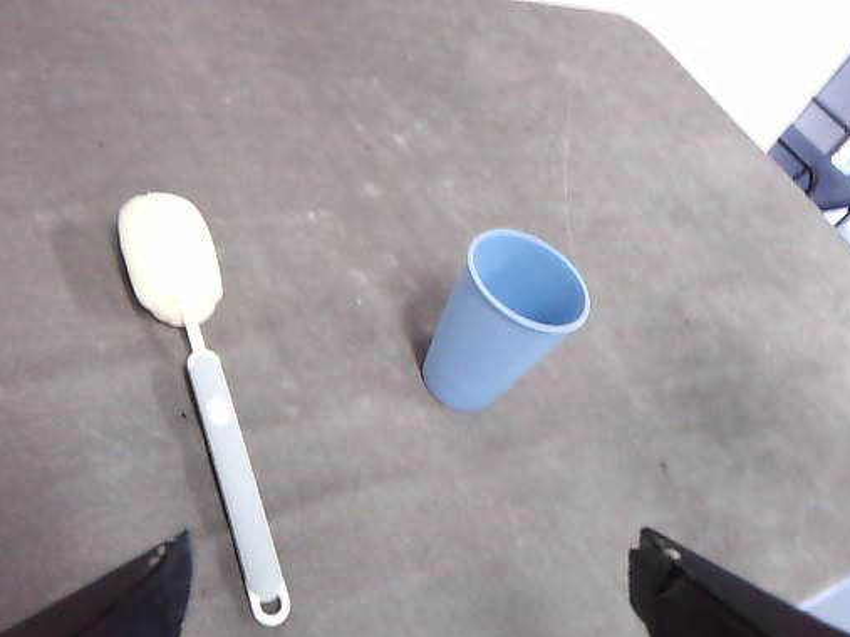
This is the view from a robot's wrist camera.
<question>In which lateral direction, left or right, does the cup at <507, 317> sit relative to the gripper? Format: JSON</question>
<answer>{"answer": "right"}</answer>
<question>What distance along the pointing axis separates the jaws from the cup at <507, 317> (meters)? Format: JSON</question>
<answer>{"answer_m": 0.303}</answer>
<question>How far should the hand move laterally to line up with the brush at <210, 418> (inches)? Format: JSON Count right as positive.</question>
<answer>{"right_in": -4.5}</answer>
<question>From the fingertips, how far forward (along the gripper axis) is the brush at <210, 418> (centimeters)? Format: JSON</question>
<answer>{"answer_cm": 28.5}</answer>
